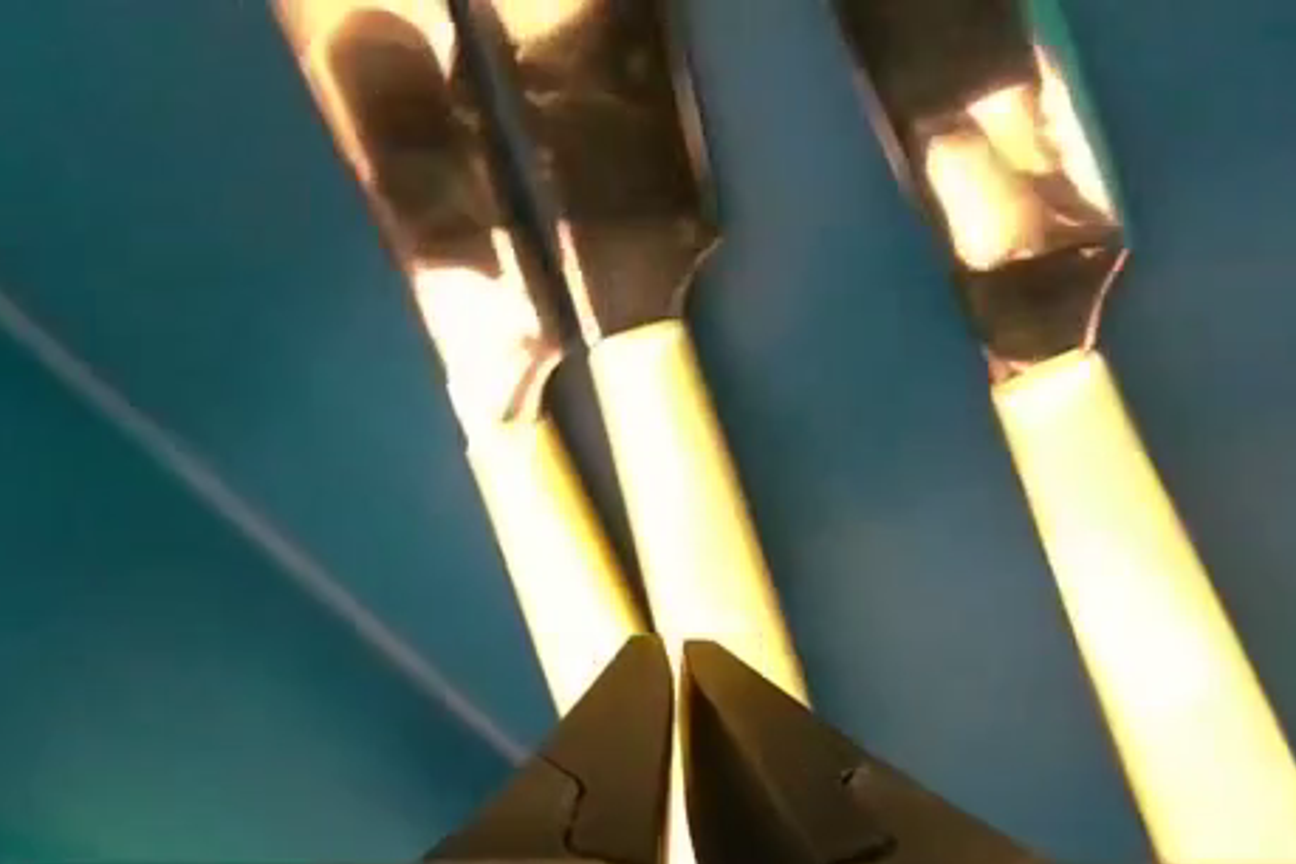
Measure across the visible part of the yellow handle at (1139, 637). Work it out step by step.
True size ≈ 1.5 cm
Edges: (1088, 662), (1218, 601)
Size in pixels = √((1218 − 1088)² + (662 − 601)²) = 144 px
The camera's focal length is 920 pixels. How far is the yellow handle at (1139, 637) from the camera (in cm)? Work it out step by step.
Distance from the camera = focal length × true size ÷ size in pixels = 920 × 1.5 ÷ 144 = 9.6 cm
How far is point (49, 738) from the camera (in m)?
0.131
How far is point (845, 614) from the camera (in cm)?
12.8
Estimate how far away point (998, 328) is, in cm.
9.3
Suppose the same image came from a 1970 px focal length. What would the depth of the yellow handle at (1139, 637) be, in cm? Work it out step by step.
Distance from the camera = focal length × true size ÷ size in pixels = 1970 × 1.5 ÷ 144 = 20.5 cm
